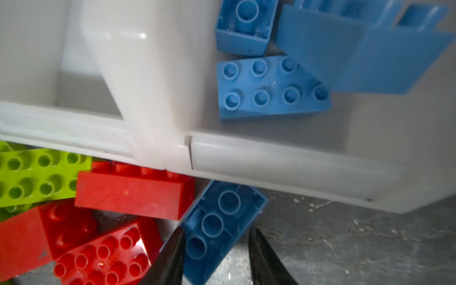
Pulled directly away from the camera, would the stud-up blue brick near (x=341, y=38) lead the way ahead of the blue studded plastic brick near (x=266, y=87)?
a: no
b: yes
a
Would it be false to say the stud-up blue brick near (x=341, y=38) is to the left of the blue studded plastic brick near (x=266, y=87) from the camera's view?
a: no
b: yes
b
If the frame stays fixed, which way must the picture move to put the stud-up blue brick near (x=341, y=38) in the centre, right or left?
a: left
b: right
a
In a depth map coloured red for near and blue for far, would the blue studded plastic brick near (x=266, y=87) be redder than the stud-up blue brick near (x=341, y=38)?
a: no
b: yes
a
